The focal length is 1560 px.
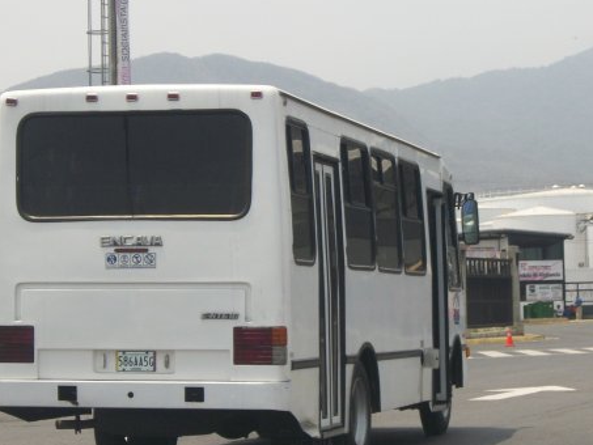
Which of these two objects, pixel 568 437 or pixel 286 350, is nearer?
pixel 286 350

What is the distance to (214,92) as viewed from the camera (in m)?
12.8

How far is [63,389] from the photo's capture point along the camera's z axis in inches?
498

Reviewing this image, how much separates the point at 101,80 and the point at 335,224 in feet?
126

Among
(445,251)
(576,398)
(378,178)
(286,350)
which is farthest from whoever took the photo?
(576,398)

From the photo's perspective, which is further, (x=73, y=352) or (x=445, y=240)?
(x=445, y=240)

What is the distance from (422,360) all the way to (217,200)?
509 cm

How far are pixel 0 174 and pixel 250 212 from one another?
2.22 metres

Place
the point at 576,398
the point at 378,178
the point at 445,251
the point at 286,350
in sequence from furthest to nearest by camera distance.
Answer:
the point at 576,398 > the point at 445,251 > the point at 378,178 > the point at 286,350

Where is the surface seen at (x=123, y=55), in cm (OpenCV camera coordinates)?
(-548, -529, 4927)

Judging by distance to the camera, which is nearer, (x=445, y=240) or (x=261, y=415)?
(x=261, y=415)

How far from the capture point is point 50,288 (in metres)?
12.8

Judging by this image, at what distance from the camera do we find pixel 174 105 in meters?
12.9

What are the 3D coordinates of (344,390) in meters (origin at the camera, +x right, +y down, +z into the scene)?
(0.43, 1.51, 13.99)

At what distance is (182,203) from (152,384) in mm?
1494

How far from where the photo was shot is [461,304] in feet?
63.9

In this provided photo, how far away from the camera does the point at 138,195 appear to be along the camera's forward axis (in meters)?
12.8

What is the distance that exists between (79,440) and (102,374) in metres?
6.06

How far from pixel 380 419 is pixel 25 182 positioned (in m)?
9.27

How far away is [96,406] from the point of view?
12550mm

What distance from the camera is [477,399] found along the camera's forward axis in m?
24.5

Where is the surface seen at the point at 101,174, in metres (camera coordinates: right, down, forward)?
(-1.62, -0.40, 12.93)

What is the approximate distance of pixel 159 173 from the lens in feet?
42.1
